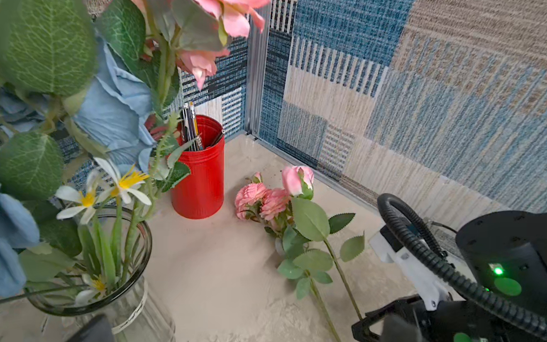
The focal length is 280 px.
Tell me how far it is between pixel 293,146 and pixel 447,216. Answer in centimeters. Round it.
About 37 cm

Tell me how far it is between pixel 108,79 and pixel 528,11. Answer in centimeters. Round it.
About 50 cm

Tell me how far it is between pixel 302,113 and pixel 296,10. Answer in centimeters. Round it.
About 21 cm

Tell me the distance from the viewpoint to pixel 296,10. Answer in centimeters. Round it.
About 58 cm

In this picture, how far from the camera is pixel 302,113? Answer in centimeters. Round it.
About 68 cm

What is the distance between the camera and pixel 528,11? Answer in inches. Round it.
About 15 in

